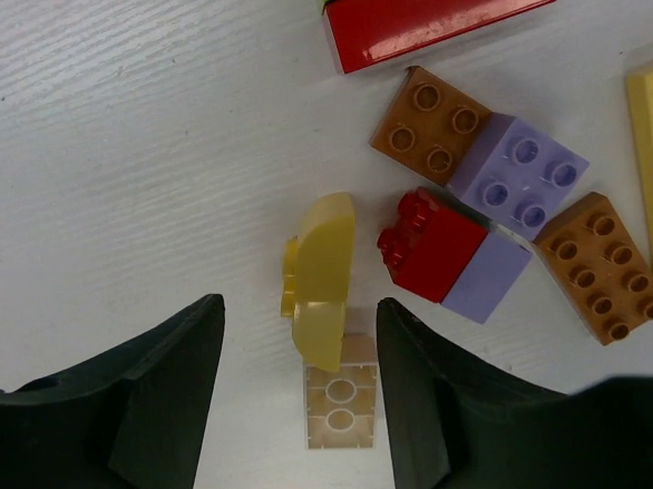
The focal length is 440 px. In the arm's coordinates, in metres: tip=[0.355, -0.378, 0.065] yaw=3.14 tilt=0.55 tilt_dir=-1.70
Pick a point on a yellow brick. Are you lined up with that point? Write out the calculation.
Yellow brick: pixel (650, 84)
Spot straight below the gripper: (296, 298)
Offset right in the image ≈ 0.123 m
Offset up in the image ≈ 0.071 m
Image right, in the arm's axes = (cos(yaw), sin(yaw)) = (cos(3.14), sin(3.14)) = (-1.000, 0.002)
Image up, in the arm's axes = (-sin(yaw), cos(yaw)) = (-0.002, -1.000)
Move = offset right × image right + offset up × image up = 0.123 × (-1.000, 0.002) + 0.071 × (-0.002, -1.000) = (-0.123, -0.071) m
New position = tip + move = (0.355, -0.378) + (-0.123, -0.071) = (0.232, -0.449) m
Length of the move = √((-0.123)² + (-0.071)²) = 0.142 m
Lined up (within 0.02 m)? 0.142 ≥ 0.02, so no
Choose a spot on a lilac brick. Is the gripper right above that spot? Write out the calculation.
Lilac brick: pixel (516, 175)
Spot straight below the gripper: (296, 298)
Offset right in the image ≈ 0.072 m
Offset up in the image ≈ 0.043 m
Image right, in the arm's axes = (cos(yaw), sin(yaw)) = (cos(3.14), sin(3.14)) = (-1.000, 0.002)
Image up, in the arm's axes = (-sin(yaw), cos(yaw)) = (-0.002, -1.000)
Move = offset right × image right + offset up × image up = 0.072 × (-1.000, 0.002) + 0.043 × (-0.002, -1.000) = (-0.072, -0.043) m
New position = tip + move = (0.355, -0.378) + (-0.072, -0.043) = (0.283, -0.421) m
Length of the move = √((-0.072)² + (-0.043)²) = 0.084 m
Lined up (within 0.02 m)? 0.084 ≥ 0.02, so no
